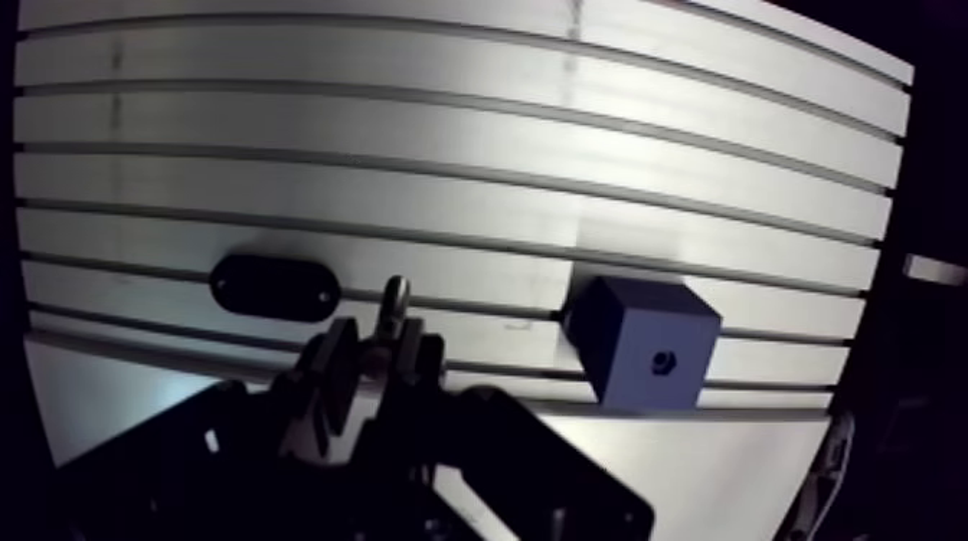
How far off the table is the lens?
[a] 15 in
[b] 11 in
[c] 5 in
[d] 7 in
a
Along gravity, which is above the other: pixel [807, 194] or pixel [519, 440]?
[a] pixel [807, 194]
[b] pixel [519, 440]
b
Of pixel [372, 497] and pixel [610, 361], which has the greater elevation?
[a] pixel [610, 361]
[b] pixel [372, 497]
b
